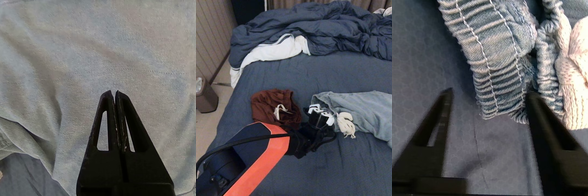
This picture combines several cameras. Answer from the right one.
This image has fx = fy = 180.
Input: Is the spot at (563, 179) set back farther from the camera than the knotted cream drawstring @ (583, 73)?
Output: no
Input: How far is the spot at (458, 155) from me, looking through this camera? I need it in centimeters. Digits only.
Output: 13.9
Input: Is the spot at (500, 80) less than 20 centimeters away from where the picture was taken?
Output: yes
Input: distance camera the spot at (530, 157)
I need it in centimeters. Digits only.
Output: 18.3
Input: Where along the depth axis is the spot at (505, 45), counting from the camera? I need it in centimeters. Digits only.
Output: 12.2
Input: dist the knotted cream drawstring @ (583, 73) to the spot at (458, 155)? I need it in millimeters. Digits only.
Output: 110
